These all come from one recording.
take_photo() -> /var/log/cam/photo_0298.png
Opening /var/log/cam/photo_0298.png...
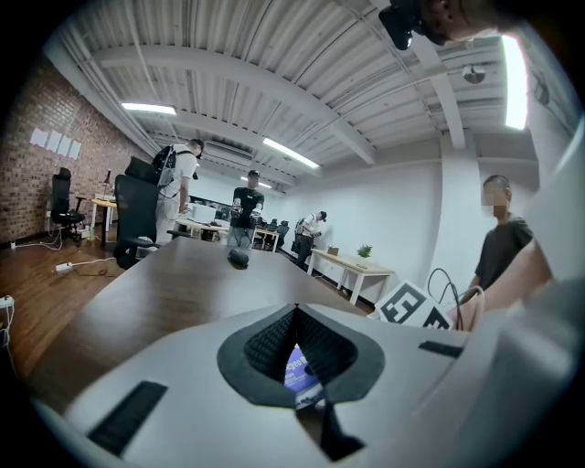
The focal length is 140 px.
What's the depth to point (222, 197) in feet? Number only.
16.1
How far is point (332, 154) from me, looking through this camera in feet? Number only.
9.6
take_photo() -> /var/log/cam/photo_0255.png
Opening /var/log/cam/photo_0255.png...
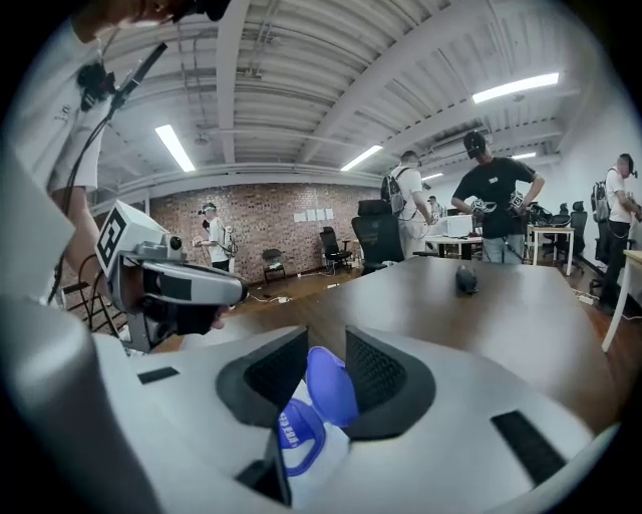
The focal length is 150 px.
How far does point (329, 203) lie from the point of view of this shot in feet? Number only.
13.5
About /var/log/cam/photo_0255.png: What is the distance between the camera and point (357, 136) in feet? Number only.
8.8
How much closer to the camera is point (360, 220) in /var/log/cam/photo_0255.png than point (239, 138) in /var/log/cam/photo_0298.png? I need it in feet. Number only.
4.2
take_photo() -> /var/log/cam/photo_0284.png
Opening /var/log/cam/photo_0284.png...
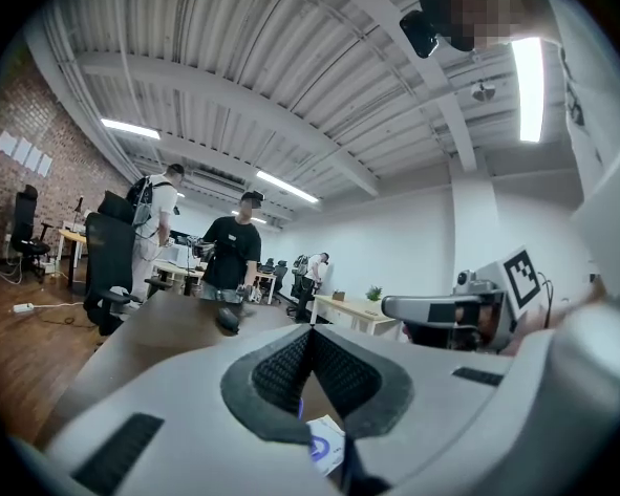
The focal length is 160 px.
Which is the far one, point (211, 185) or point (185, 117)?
point (211, 185)
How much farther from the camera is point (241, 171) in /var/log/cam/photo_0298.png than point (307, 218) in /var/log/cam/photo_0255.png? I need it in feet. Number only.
3.3
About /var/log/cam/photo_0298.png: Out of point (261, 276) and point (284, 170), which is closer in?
point (261, 276)
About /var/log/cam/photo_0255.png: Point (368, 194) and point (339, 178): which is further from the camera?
point (368, 194)
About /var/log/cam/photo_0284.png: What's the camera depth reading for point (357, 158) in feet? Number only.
7.5
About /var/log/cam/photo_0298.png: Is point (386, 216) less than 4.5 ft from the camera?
No.
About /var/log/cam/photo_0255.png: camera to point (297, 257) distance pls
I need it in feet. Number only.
12.4
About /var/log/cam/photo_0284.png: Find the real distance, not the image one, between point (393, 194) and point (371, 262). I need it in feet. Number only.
4.0
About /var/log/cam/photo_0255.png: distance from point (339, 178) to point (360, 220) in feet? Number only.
11.2
